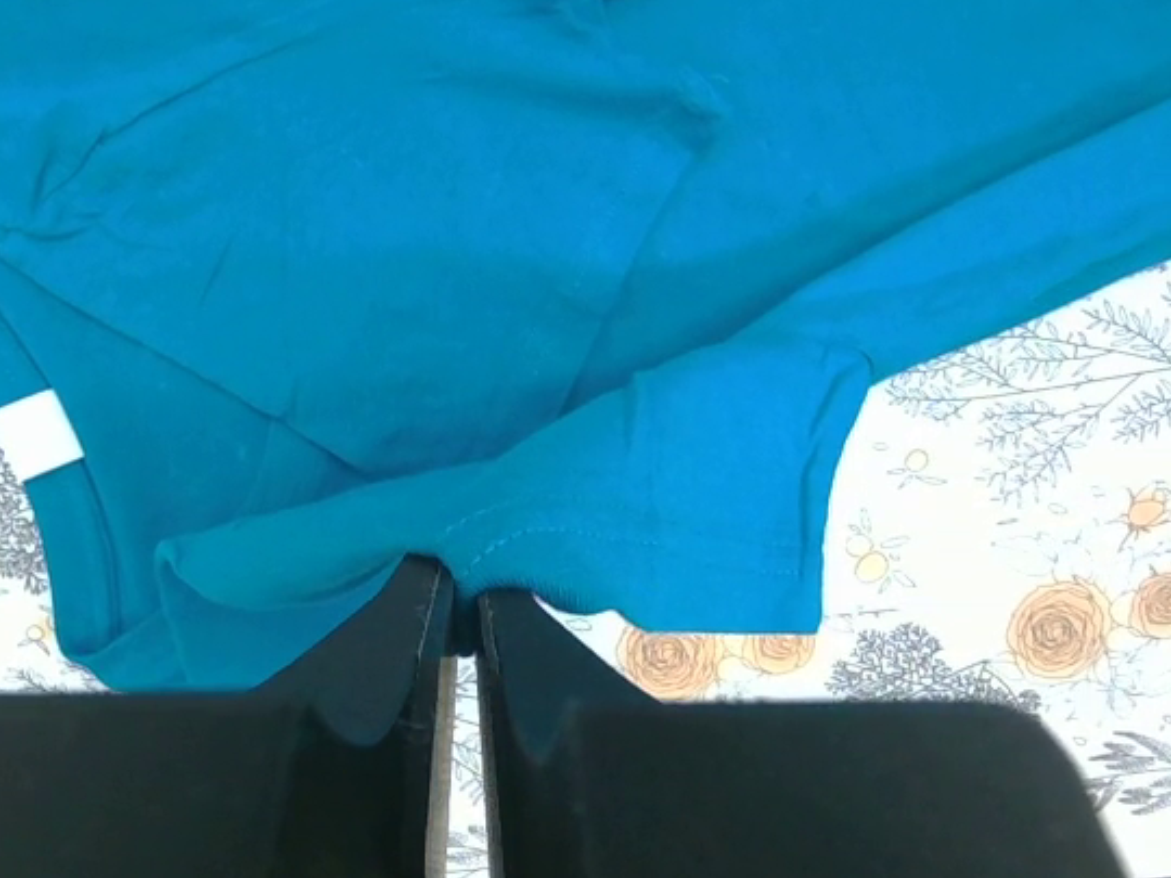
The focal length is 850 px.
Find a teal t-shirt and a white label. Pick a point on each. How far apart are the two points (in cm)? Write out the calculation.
Teal t-shirt: at (508, 250), depth ≈ 28.5 cm
White label: at (35, 430), depth ≈ 29.0 cm
Offset across the image ≈ 17.3 cm
Depth offset = 29.0 − 28.5 = 0.5 cm
Straight-line distance = √(offset across the image² + depth offset²) = √(17.3² + 0.5²) = 17.3 cm
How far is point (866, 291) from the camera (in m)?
0.282
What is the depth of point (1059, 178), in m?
0.275
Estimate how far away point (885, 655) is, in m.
0.315
